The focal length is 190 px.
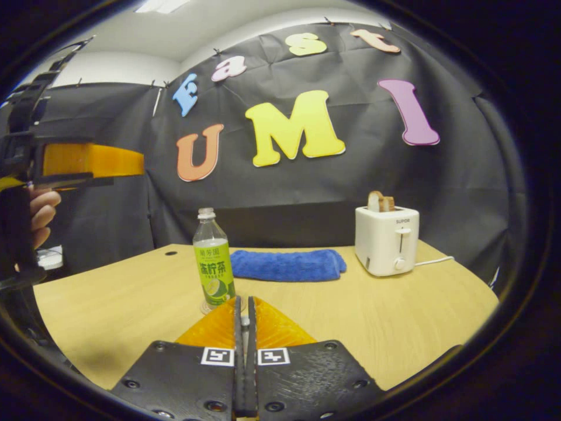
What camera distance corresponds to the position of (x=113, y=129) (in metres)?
0.73

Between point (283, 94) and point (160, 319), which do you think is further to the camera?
point (283, 94)

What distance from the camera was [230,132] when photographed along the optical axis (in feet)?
2.39

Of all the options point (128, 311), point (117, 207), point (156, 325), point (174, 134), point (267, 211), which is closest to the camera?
point (156, 325)

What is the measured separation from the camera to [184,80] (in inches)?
34.40

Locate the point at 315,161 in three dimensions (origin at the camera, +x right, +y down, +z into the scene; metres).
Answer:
(0.123, -0.183, 0.607)

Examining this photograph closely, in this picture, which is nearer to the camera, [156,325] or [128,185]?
[156,325]

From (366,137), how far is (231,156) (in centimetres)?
52.4

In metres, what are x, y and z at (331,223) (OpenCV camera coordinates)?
(0.170, 0.046, 0.606)

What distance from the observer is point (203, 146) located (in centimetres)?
77.7

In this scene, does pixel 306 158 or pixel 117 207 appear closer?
pixel 306 158

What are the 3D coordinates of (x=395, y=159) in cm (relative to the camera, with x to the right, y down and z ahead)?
(37.3, -18.0, 49.6)

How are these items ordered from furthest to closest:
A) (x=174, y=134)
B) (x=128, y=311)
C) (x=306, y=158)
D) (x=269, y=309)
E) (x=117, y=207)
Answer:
(x=174, y=134) → (x=117, y=207) → (x=306, y=158) → (x=128, y=311) → (x=269, y=309)

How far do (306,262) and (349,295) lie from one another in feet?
0.59

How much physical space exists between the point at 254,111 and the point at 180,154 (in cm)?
45.9

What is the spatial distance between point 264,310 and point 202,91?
46.02 inches

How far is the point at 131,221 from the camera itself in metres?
0.80

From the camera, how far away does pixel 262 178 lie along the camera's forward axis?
26.67 inches

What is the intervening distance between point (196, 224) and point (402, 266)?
2.632 ft

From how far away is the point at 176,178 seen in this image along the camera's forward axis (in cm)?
82.9

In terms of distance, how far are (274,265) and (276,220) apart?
222mm

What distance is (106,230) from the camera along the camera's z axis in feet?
2.21

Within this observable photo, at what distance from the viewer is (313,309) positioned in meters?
0.29
